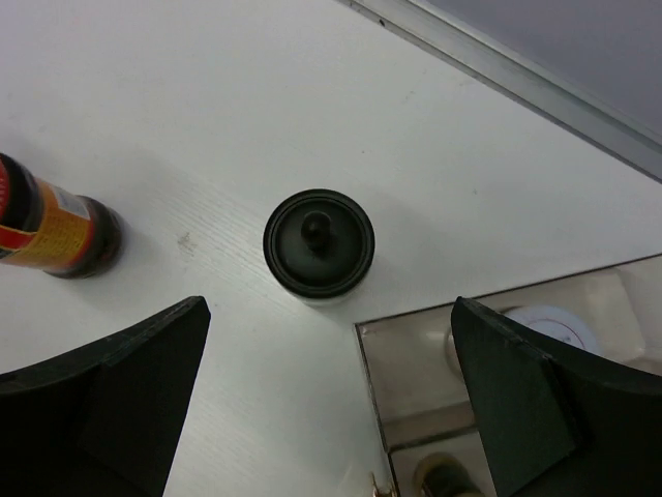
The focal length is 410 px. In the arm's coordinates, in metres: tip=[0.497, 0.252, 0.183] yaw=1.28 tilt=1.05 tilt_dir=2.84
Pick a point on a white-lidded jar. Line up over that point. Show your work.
White-lidded jar: at (553, 326)
Spot straight below the gripper: (327, 317)
Offset right in the picture ~ 0.126 m
Offset up in the picture ~ -0.008 m
Picture right, in the arm's axes = (cos(yaw), sin(yaw)) = (cos(1.28), sin(1.28)) = (0.287, 0.958)
Picture up, in the arm's axes = (-sin(yaw), cos(yaw)) = (-0.958, 0.287)
Move = offset right * picture right + offset up * picture up = 0.126 * (0.287, 0.958) + (-0.008) * (-0.958, 0.287) = (0.044, 0.118) m
Target = tip + move = (0.497, 0.252) + (0.044, 0.118) = (0.541, 0.370) m
Distance to move = sqrt(0.044**2 + 0.118**2) = 0.126 m
Lined up already (within 0.02 m)? 0.126 >= 0.02, so no
